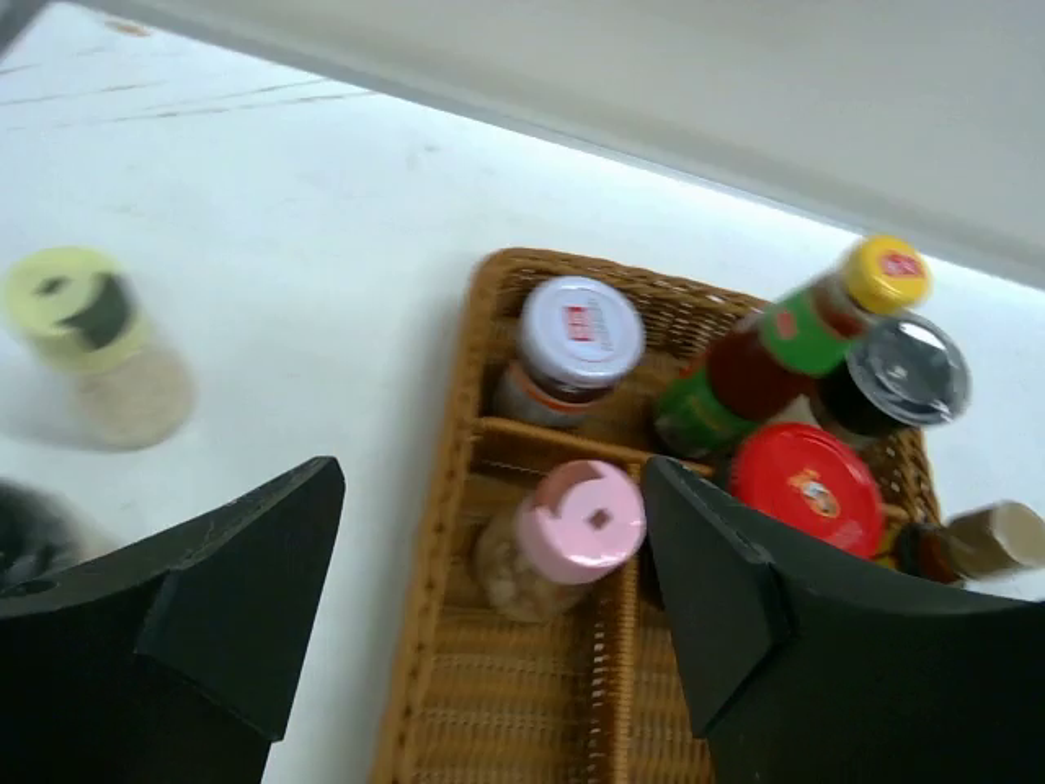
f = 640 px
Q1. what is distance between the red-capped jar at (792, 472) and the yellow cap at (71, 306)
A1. around 31.0 cm

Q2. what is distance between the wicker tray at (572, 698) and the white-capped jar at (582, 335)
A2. around 19.0 cm

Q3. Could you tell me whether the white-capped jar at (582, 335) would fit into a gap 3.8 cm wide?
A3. no

